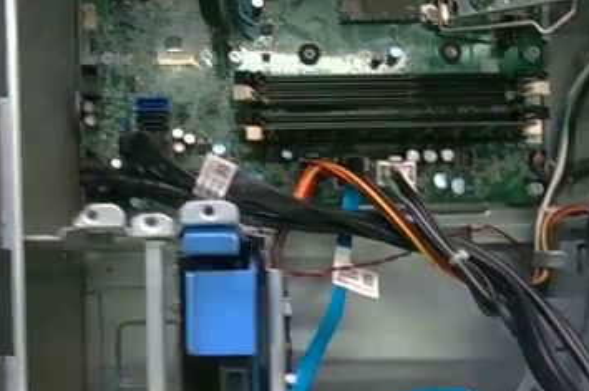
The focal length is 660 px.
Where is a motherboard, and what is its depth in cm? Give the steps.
Position in the image: (287, 15)
Edges: (82, 35), (545, 35)
Apparent size = 545 − 82 = 463 px
Actual size ≈ 24.3 cm
Depth = focal length × actual size ÷ apparent size = 660 × 24.3 ÷ 463 = 34.6 cm
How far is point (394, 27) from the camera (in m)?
0.346
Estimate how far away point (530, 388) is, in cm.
30.6
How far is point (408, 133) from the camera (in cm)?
33.5
